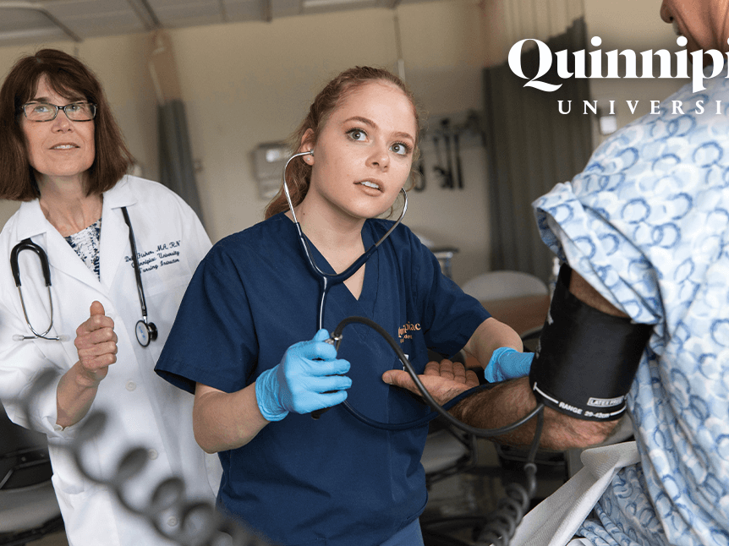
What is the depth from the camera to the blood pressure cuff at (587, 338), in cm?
74.6
